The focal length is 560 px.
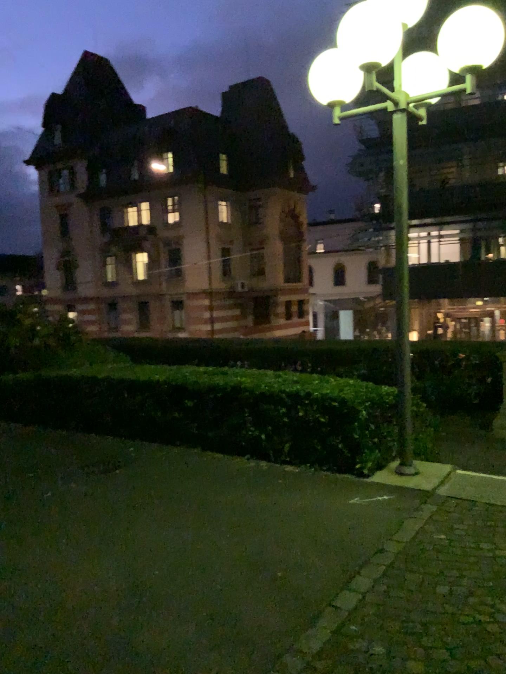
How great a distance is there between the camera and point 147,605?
297 cm

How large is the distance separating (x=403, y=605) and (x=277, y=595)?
66 cm

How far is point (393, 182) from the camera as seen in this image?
193 inches

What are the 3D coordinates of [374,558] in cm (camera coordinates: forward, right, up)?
(342, 74, -139)

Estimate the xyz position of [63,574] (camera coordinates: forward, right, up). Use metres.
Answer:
(3.37, -1.13, -1.47)

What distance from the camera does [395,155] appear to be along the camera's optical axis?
491cm

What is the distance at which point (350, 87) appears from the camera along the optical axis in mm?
4434

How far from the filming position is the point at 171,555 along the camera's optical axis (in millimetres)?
3557

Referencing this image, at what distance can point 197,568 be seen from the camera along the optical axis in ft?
11.0

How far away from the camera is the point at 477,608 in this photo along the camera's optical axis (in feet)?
9.42

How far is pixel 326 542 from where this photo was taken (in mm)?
3658

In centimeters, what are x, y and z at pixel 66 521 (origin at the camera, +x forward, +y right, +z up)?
(420, -139, -143)

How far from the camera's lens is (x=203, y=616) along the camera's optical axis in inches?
112

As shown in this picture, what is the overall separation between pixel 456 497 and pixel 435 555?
1.05m
